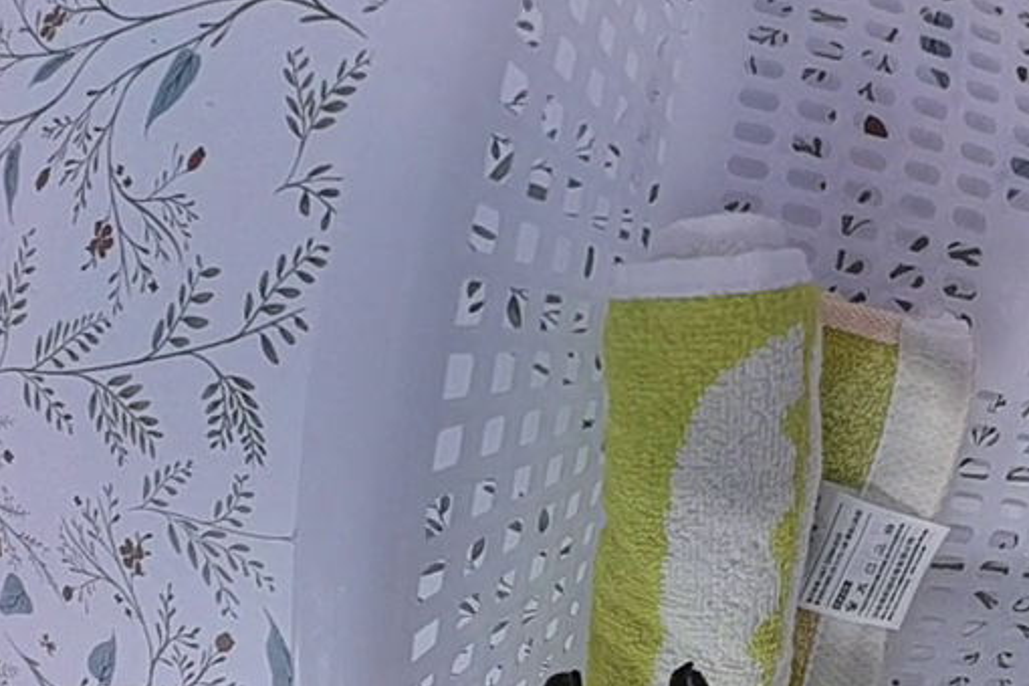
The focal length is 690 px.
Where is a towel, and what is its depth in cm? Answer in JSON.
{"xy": [713, 360], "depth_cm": 11.9}
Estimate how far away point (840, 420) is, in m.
0.145
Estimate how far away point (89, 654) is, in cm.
20.4
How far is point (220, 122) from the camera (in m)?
0.189
